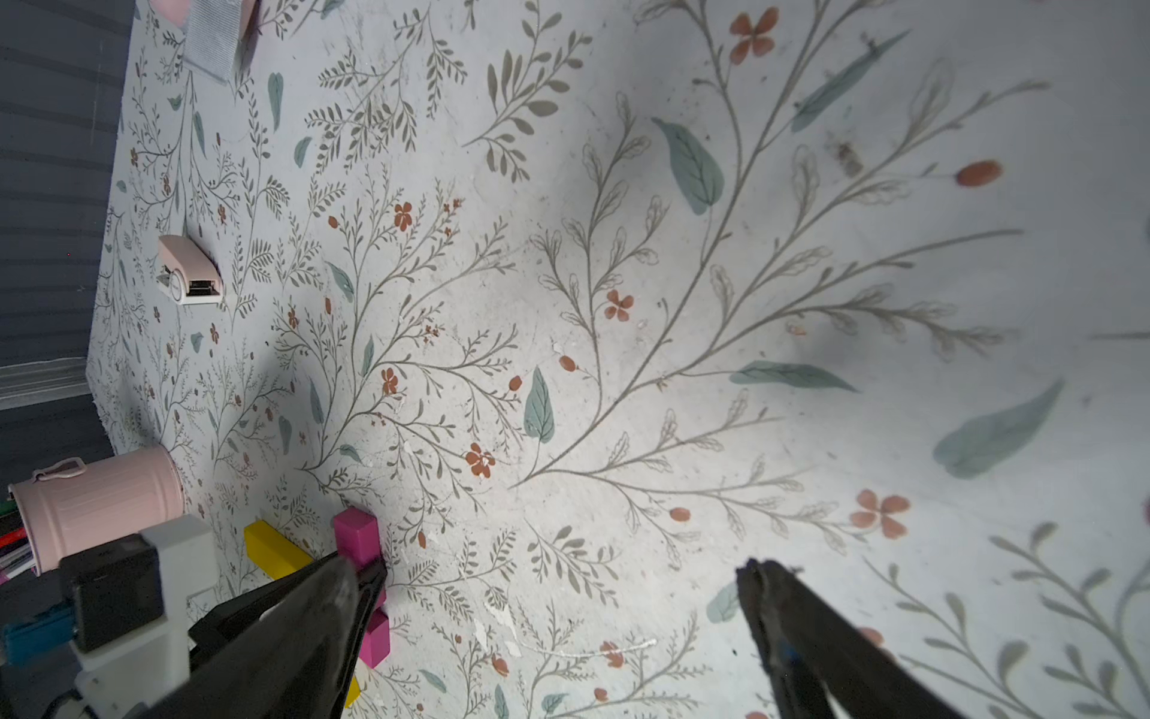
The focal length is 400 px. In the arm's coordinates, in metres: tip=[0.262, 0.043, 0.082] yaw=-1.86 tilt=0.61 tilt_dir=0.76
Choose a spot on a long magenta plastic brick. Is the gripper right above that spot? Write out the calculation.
Long magenta plastic brick: pixel (357, 528)
Spot straight below the gripper: (662, 463)
Gap right in the image ≈ -0.195 m
Gap up in the image ≈ -0.084 m
Image right, in the arm's axes = (cos(yaw), sin(yaw)) = (cos(-1.86), sin(-1.86)) = (-0.285, -0.958)
Image up, in the arm's axes = (-sin(yaw), cos(yaw)) = (0.958, -0.285)
Move = gap right * image right + gap up * image up = -0.195 * (-0.285, -0.958) + (-0.084) * (0.958, -0.285) = (-0.025, 0.211) m
New position = tip + move = (0.262, 0.043) + (-0.025, 0.211) = (0.237, 0.254) m
Length of the move = sqrt((-0.025)^2 + 0.211^2) = 0.212 m
Lined up (within 0.02 m)? 0.212 >= 0.02, so no
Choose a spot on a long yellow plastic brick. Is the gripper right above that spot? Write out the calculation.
Long yellow plastic brick: pixel (273, 552)
Spot straight below the gripper: (662, 463)
Gap right in the image ≈ -0.322 m
Gap up in the image ≈ -0.147 m
Image right, in the arm's axes = (cos(yaw), sin(yaw)) = (cos(-1.86), sin(-1.86)) = (-0.285, -0.958)
Image up, in the arm's axes = (-sin(yaw), cos(yaw)) = (0.958, -0.285)
Move = gap right * image right + gap up * image up = -0.322 * (-0.285, -0.958) + (-0.147) * (0.958, -0.285) = (-0.049, 0.350) m
New position = tip + move = (0.262, 0.043) + (-0.049, 0.350) = (0.213, 0.393) m
Length of the move = sqrt((-0.049)^2 + 0.350^2) = 0.353 m
Lined up (within 0.02 m)? 0.353 >= 0.02, so no
